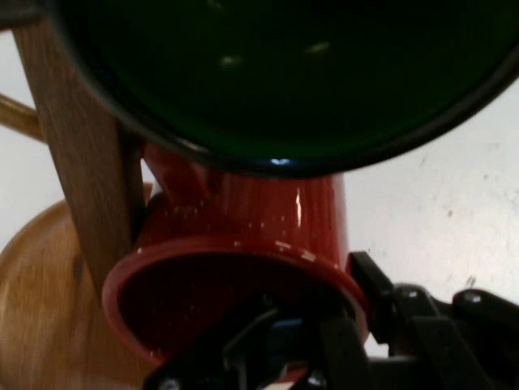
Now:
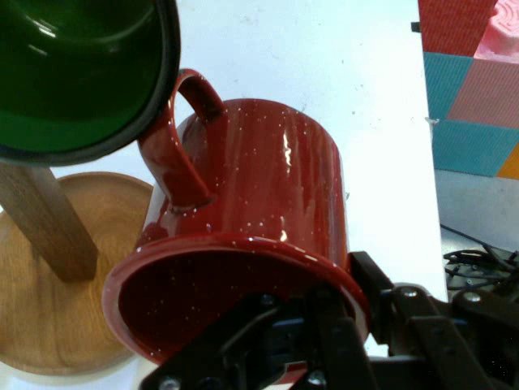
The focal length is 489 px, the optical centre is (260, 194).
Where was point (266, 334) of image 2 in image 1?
moved
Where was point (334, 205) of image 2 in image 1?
moved
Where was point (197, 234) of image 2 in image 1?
moved
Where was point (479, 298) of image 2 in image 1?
on the gripper
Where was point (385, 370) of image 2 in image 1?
on the gripper
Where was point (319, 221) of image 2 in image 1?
moved
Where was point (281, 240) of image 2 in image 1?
moved
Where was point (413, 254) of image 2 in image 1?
out of view
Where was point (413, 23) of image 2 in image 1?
out of view
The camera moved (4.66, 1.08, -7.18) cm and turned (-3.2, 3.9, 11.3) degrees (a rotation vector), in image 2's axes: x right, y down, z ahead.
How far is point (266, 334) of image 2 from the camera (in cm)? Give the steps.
In image 1: it moved, so can't triangulate
Depth by eye ≈ 13.4 cm
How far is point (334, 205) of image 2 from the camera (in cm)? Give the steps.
In image 1: it moved, so can't triangulate
Depth by eye ≈ 17.0 cm
